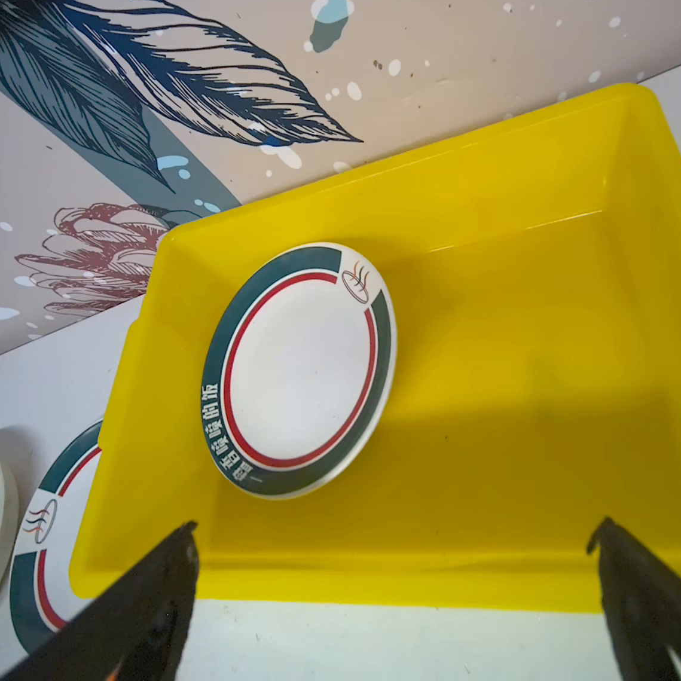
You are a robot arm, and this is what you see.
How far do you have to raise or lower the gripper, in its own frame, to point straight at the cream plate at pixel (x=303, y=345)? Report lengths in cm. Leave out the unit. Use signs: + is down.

7.3

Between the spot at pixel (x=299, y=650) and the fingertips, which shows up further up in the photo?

the fingertips

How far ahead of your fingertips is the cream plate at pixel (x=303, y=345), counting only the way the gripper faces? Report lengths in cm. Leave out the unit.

20.9

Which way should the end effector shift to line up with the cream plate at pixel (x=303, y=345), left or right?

left

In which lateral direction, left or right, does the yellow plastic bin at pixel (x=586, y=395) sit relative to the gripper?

right

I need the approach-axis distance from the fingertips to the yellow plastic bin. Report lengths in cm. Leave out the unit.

14.9

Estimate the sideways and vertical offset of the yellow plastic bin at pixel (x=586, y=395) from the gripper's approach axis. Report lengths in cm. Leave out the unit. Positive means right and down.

12.4, 7.3

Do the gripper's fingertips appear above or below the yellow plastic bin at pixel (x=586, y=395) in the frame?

below

